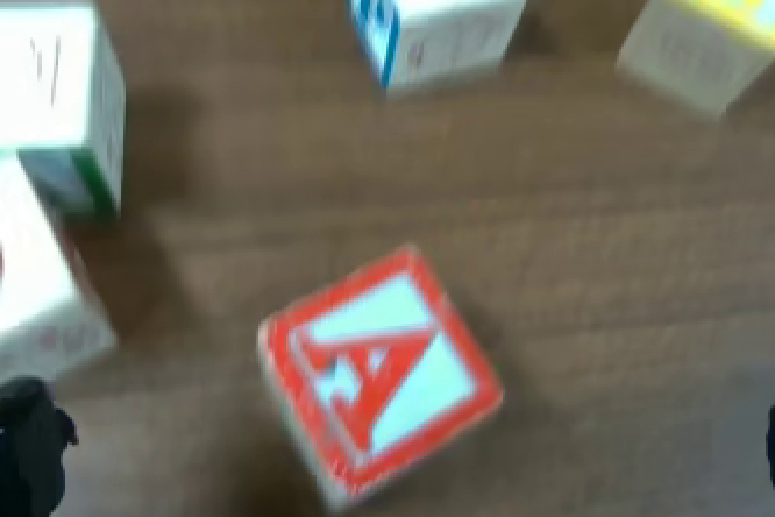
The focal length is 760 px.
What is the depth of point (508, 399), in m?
0.150
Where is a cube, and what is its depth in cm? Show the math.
Position in the image: (378, 371)
Edge pixels: (326, 286), (422, 460)
Span in pixels = √((422 − 326)² + (460 − 286)²) = 199 px
True span ≈ 3.3 cm
Distance from the camera = focal length × true span ÷ span in pixels = 760 × 3.3 ÷ 199 = 12.6 cm
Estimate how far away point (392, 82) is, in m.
0.175
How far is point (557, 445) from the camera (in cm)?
14.7
